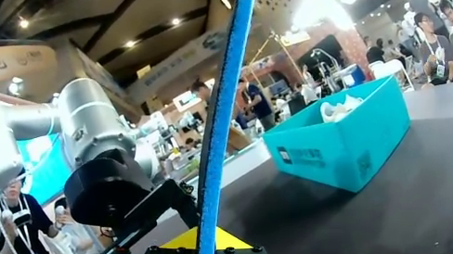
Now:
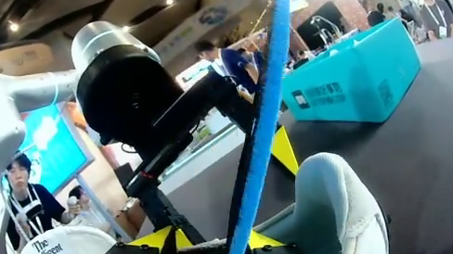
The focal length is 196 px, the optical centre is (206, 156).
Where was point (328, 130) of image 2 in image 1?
[305, 191]
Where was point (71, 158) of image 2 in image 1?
[62, 173]
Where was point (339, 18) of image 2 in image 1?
[339, 51]
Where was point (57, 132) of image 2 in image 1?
[50, 147]
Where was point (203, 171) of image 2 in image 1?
hidden
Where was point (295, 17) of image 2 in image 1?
[296, 49]
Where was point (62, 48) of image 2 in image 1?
[66, 55]
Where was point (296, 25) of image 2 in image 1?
[296, 57]
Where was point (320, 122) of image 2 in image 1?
[300, 180]
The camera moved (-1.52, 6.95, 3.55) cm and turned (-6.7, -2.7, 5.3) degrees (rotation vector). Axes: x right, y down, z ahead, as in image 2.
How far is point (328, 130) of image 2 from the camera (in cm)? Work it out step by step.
Same point in image 1: (305, 191)
Lens distortion: too large to triangulate
Depth ≈ 37.4 cm
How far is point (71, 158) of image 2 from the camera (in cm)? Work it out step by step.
Same point in image 1: (62, 173)
Lens distortion: too large to triangulate
Depth ≈ 117.6 cm
